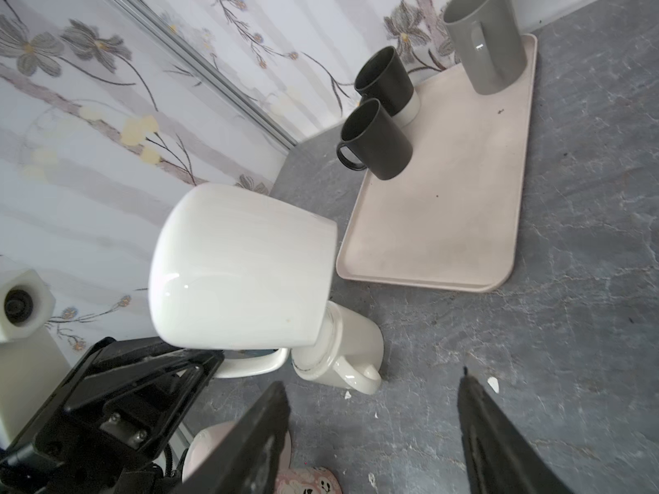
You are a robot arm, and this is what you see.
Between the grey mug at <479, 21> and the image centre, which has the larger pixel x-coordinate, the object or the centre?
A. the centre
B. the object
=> B
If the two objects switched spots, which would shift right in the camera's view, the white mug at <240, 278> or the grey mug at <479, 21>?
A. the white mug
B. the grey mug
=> A
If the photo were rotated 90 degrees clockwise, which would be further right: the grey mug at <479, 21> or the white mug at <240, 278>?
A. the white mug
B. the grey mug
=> B
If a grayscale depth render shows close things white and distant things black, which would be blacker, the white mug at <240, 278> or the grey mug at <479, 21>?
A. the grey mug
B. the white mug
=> A
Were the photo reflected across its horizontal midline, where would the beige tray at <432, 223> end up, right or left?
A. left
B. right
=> B
